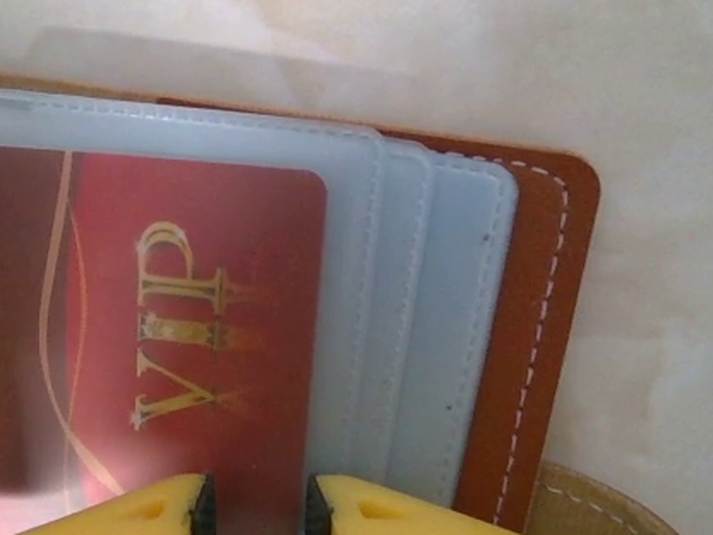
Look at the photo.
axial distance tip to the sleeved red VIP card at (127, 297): 10 mm.
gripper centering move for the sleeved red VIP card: 18 mm to the left, 28 mm up.
